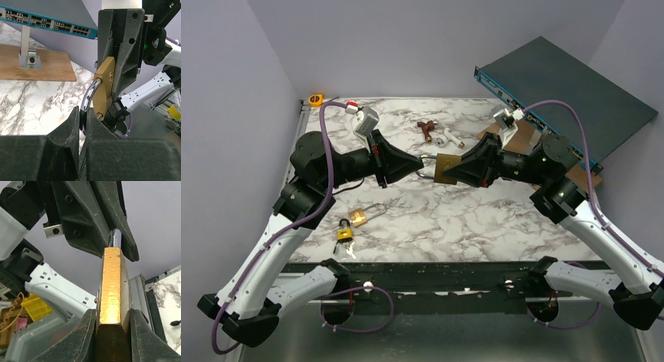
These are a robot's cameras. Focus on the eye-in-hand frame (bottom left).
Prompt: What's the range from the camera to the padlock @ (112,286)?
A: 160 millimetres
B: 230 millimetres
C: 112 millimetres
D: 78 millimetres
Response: C: 112 millimetres

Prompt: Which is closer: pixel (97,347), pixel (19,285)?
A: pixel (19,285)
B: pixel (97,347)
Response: B: pixel (97,347)

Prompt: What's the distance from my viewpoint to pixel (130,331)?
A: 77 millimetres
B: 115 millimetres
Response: B: 115 millimetres

